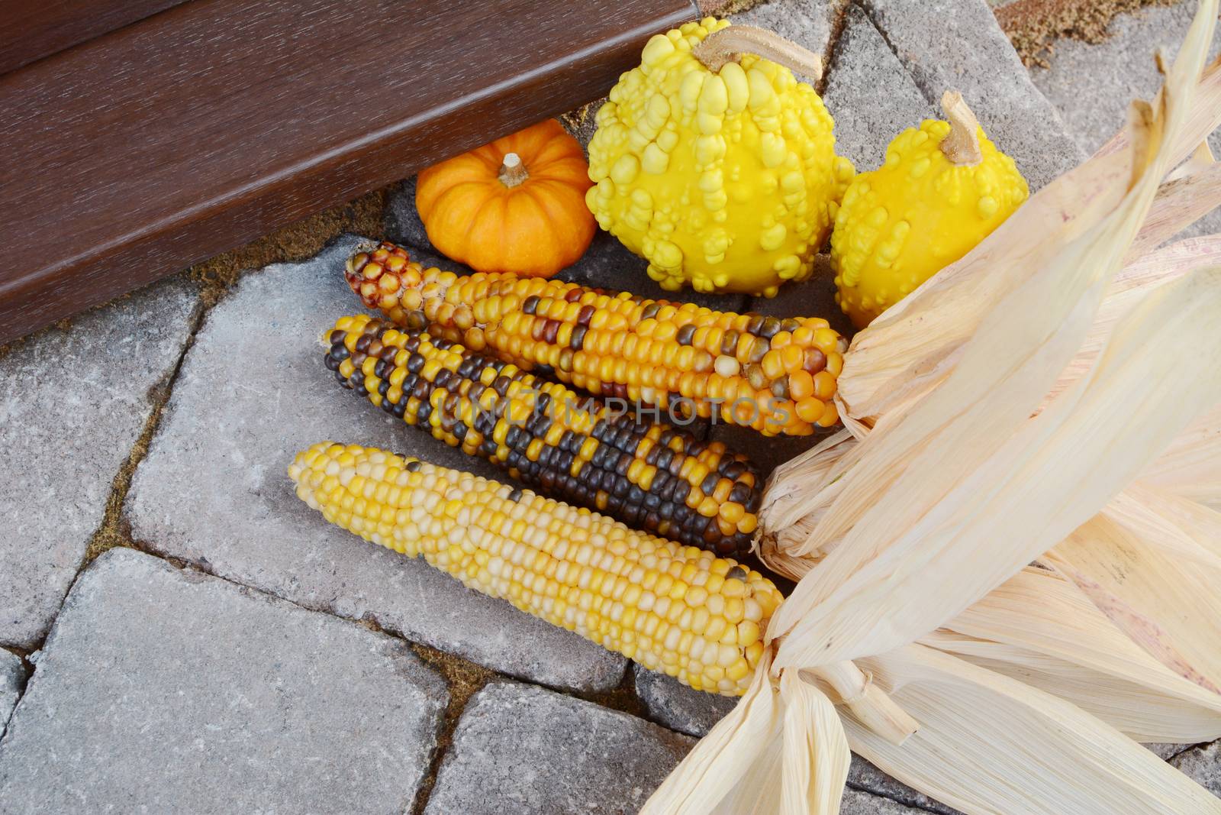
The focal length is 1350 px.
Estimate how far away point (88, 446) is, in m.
0.545
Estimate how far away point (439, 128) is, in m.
0.518
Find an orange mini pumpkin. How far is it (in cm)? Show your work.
Position in the image: (510, 203)
Endpoints: (420, 218), (591, 185)
Size in the image = √((591 − 420)² + (218 − 185)²) = 174 px
Real size ≈ 6.9 cm
Depth = focal length × real size / size in the image = 1350 × 6.9 / 174 = 53.5 cm
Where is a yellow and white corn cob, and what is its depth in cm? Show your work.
Position in the image: (552, 560)
Endpoints: (296, 460), (761, 641)
Size in the image = √((761 − 296)² + (641 − 460)²) = 499 px
Real size ≈ 17.6 cm
Depth = focal length × real size / size in the image = 1350 × 17.6 / 499 = 47.6 cm
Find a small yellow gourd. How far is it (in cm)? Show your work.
Position in the image: (717, 159)
Endpoints: (693, 22), (742, 291)
Size in the image = √((742 − 693)² + (291 − 22)²) = 273 px
Real size ≈ 9.6 cm
Depth = focal length × real size / size in the image = 1350 × 9.6 / 273 = 47.5 cm
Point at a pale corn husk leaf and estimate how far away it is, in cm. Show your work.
Position in the image: (976, 395)
Endpoints: (775, 635), (1186, 48)
Size in the image = √((1186 − 775)² + (635 − 48)²) = 717 px
Real size ≈ 21.1 cm
Depth = focal length × real size / size in the image = 1350 × 21.1 / 717 = 39.7 cm
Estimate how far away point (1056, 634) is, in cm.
44.5
